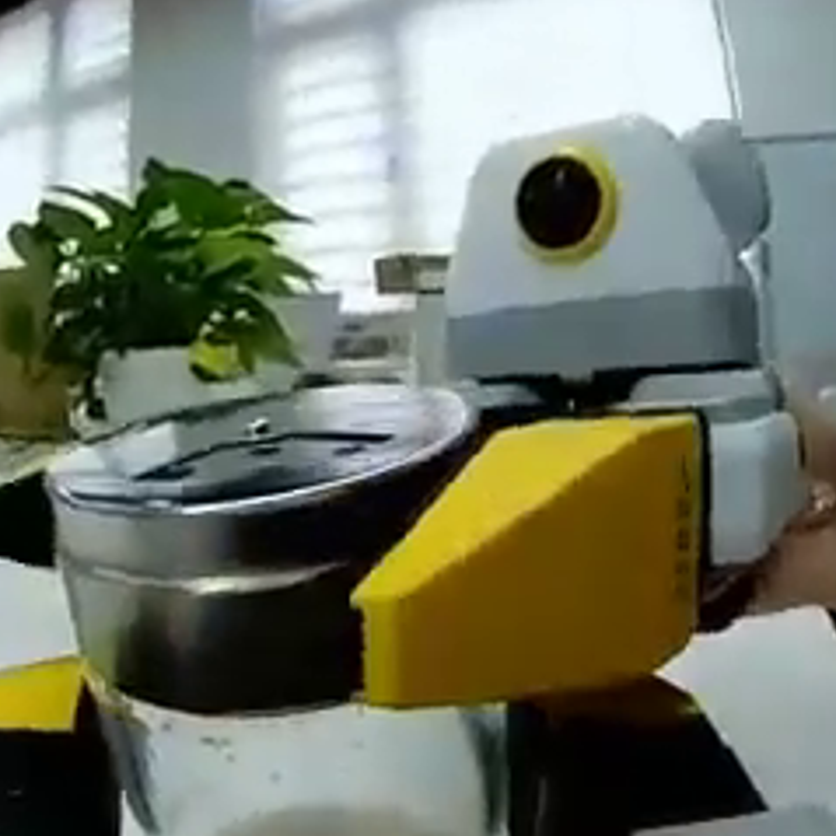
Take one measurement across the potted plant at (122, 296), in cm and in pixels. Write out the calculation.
Real size ≈ 32.9 cm
Opposite edges: (18, 325), (285, 253)
Size in pixels = √((285 - 18)² + (325 - 253)²) = 277 px
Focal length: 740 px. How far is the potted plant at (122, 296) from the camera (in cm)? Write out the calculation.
Depth = focal length · real size / size in pixels = 740 · 32.9 / 277 = 87.9 cm
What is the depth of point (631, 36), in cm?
209.1
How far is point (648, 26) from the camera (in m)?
2.058
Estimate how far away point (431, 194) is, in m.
2.452
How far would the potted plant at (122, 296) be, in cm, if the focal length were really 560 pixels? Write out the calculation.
Depth = focal length · real size / size in pixels = 560 · 32.9 / 277 = 66.5 cm
